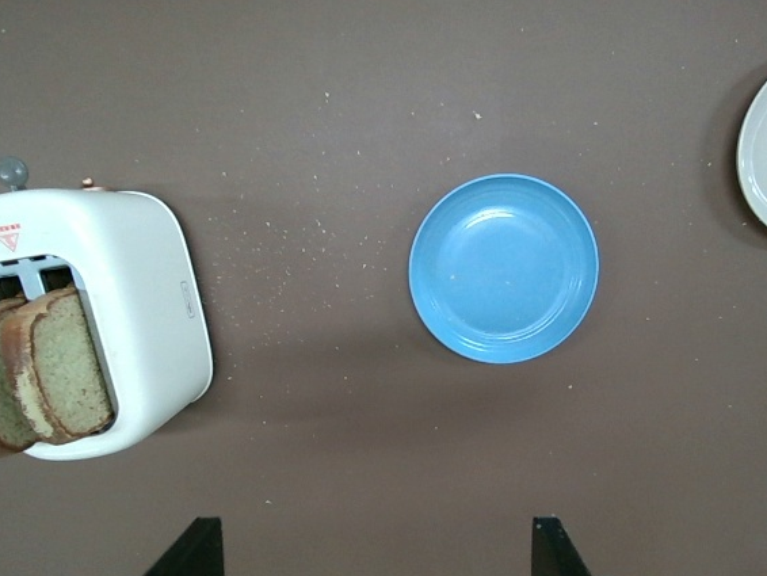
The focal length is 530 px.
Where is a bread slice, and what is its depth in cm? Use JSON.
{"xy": [48, 350], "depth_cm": 36.6}
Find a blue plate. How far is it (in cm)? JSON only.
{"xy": [503, 269], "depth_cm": 56.4}
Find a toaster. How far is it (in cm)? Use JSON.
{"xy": [114, 243], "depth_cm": 42.1}
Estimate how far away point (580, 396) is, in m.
0.602
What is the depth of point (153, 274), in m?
0.470
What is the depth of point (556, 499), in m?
0.629
